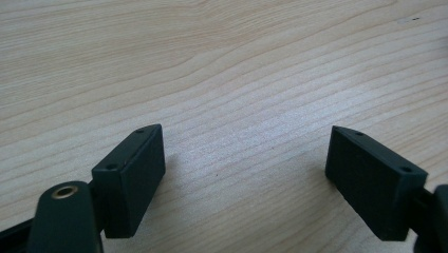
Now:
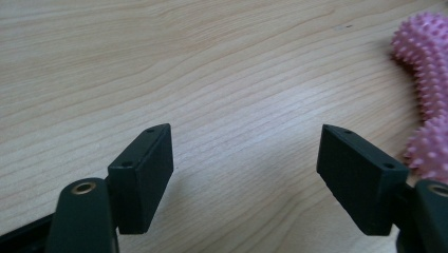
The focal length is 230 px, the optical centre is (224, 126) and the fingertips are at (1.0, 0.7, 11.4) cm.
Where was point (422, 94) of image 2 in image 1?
out of view
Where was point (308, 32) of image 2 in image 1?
[366, 25]
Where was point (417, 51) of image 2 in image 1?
out of view
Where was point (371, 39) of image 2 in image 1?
[444, 34]
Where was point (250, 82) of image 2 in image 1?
[300, 81]
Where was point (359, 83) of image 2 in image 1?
[431, 87]
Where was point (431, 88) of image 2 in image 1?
out of view
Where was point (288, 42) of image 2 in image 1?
[344, 36]
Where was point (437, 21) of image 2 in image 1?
out of view
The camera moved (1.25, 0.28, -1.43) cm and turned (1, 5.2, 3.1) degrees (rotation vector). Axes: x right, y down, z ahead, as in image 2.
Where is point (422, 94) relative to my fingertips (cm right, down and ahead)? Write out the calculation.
In image 1: out of view, so can't triangulate
Depth ≈ 14.2 cm
Right of the camera ≈ 12.4 cm
Down from the camera ≈ -2.0 cm
Offset = (right, down, depth) - fingertips = (12.4, -2.0, 14.2) - (1.0, 0.7, 11.4) = (11.4, -2.7, 2.8) cm
Would the fingertips close on that exact spot? no
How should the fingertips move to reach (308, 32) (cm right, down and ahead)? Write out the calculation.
In image 1: (366, 25)
Lens distortion: small
Without the rotation = (366, 25) rotated by (-1, -5.2, -3.1) degrees = (333, 28)
Parallax in x = 333 - 308 = 25 px
Pixels from centre = 333 - 224 = 109 px
Depth = (focal length * move right - pixels from centre * move ahead) / parallax = (230 * 1.25 - 109 * (-1.43)) / 25 = (287.5 - (-155.87)) / 25 = 443.37 / 25 = 17.7 cm
Right of the camera = (x - centre x) * depth / focal length = (308 - 224) * 17.7 / 230 = 6.5 cm
Down from the camera = (y - centre y) * depth / focal length = (32 - 126) * 17.7 / 230 = -7.2 cm
Offset = (right, down, depth) - fingertips = (6.5, -7.2, 17.7) - (1.0, 0.7, 11.4) = (5.5, -7.9, 6.3) cm
Would the fingertips close on that exact spot? no
